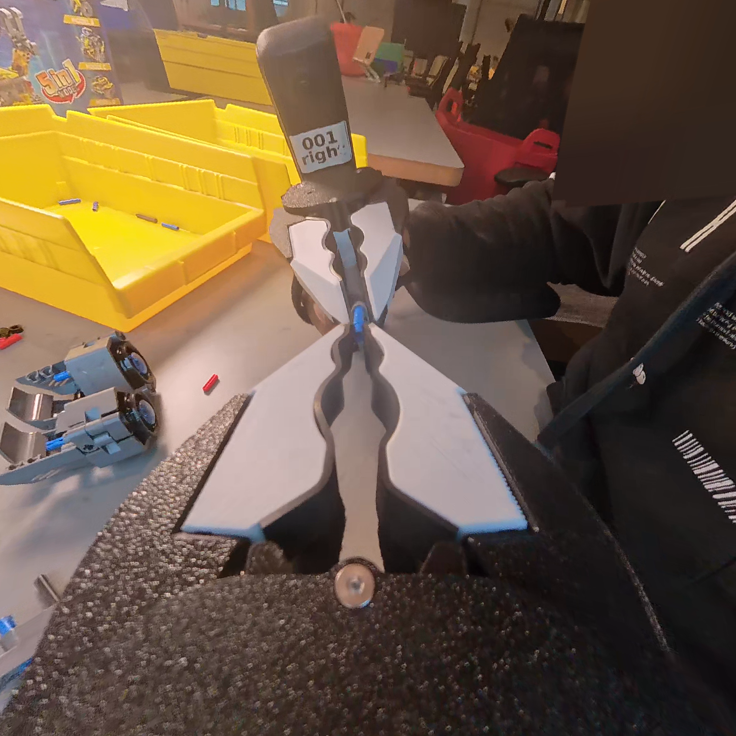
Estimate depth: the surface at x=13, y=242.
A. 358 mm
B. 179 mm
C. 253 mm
C
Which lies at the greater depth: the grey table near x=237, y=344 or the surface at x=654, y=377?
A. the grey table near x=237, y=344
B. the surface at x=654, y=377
A
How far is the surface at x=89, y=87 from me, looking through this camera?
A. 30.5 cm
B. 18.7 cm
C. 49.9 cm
C
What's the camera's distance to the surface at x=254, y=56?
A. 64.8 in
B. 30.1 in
B
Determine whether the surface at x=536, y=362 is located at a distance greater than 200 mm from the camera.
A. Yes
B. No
A
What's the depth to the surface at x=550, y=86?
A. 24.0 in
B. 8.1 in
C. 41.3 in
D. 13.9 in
C
